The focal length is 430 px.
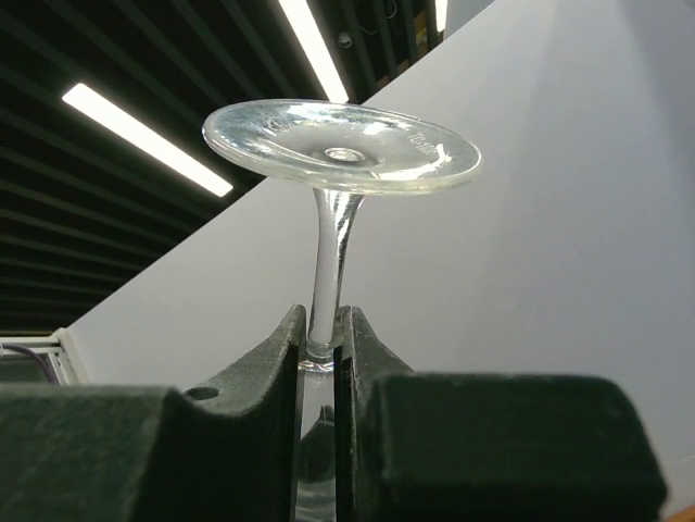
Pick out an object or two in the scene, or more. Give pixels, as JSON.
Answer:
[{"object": "wine glass", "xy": [328, 255]}]

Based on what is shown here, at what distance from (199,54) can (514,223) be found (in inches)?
69.27

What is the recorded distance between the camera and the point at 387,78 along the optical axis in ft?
9.084

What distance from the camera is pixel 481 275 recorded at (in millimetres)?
552

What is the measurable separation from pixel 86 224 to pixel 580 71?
252.1 cm

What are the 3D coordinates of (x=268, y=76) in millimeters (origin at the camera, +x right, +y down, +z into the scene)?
(-401, -949, 2145)

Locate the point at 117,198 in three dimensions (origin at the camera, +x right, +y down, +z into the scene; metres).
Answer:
(-1.241, -0.358, 2.284)

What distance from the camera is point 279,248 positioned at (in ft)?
2.105

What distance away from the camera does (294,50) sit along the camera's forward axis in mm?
2087

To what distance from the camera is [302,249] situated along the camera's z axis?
0.631 meters

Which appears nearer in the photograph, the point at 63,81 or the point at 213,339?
the point at 213,339

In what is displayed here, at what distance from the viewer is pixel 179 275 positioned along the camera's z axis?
2.235 ft

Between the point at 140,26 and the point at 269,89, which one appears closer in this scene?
the point at 140,26

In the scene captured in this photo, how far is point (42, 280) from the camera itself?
2487mm

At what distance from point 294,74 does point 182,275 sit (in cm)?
187.6

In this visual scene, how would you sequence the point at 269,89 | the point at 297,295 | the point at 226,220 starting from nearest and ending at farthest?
the point at 297,295, the point at 226,220, the point at 269,89

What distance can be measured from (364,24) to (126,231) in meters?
1.829

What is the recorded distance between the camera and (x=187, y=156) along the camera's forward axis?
2.281 metres
